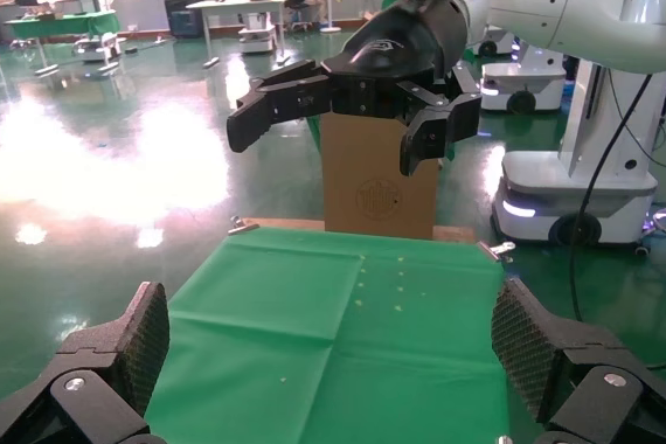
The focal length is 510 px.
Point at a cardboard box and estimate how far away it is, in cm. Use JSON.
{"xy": [380, 202], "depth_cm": 179.7}
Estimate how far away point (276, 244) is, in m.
1.100
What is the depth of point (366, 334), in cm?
86.0
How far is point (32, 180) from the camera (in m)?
3.033
